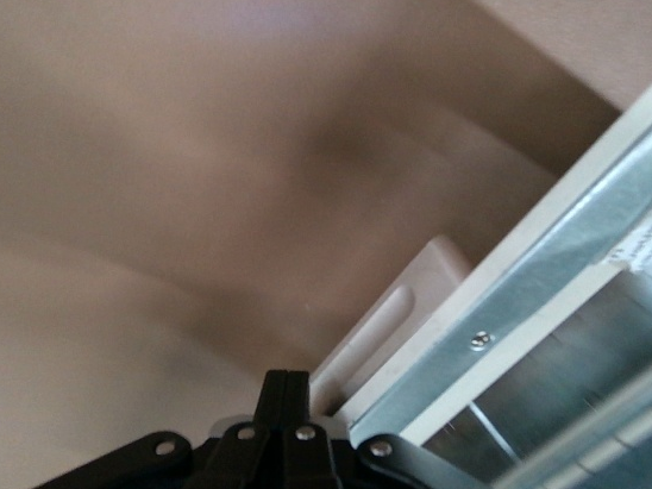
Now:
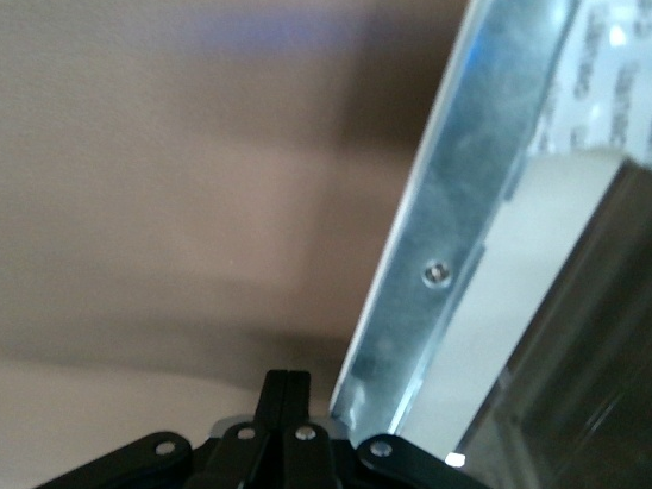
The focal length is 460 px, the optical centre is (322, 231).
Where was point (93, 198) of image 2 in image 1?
[156, 117]
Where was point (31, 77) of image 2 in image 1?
[148, 12]
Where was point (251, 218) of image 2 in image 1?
[273, 169]
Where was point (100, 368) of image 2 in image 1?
[97, 257]
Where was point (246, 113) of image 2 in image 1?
[301, 93]
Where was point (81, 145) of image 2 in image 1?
[165, 75]
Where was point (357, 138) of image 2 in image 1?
[369, 135]
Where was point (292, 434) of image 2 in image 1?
on the gripper
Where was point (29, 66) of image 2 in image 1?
[151, 3]
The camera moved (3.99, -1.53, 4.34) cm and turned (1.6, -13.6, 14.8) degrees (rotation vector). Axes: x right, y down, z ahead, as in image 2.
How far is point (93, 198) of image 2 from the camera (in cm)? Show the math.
In image 1: (156, 117)
Lens distortion: small
Without the rotation = (156, 117) rotated by (-1.6, 13.6, -14.8) degrees = (251, 166)
Shift in x = 251 - 93 = 158 px
Pixels from centre = 251 - 322 = -71 px
Depth = (focal length * move right - pixels from centre * move ahead) / shift = (460 * 3.99 - (-71) * 4.34) / 158 = (1835.4 - (-308.14)) / 158 = 2143.54 / 158 = 13.6 cm
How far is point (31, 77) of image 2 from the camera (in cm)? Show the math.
In image 1: (148, 12)
Lens distortion: small
Without the rotation = (148, 12) rotated by (-1.6, 13.6, -14.8) degrees = (221, 76)
Shift in x = 221 - 31 = 190 px
Pixels from centre = 221 - 322 = -101 px
Depth = (focal length * move right - pixels from centre * move ahead) / shift = (460 * 3.99 - (-101) * 4.34) / 190 = (1835.4 - (-438.34)) / 190 = 2273.74 / 190 = 12.0 cm
